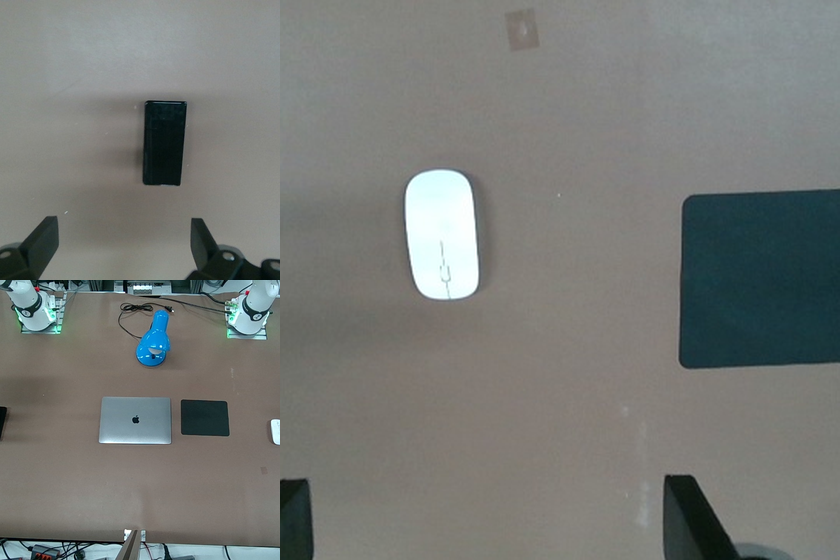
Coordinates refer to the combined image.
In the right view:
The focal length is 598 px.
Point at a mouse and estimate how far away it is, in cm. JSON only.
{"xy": [444, 237], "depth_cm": 51.3}
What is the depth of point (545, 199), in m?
0.513
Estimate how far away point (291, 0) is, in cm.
46.9
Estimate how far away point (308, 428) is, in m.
0.571
